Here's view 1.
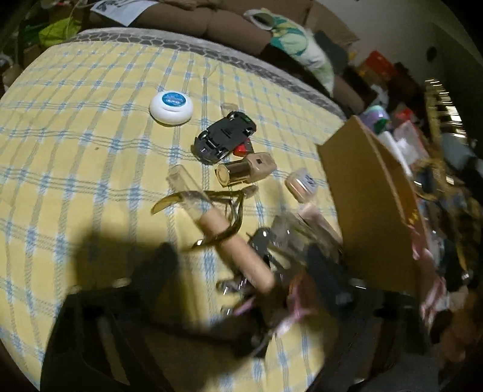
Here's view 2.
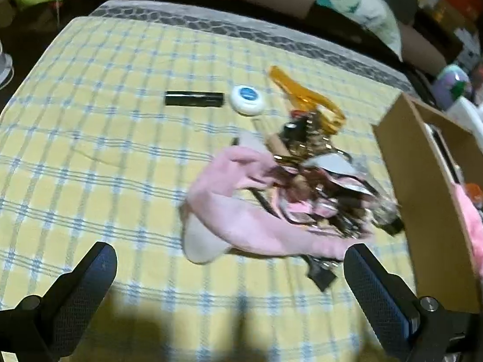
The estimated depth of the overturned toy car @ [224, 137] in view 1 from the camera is 6 in.
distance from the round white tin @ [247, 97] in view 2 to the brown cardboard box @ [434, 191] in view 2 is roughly 10 in
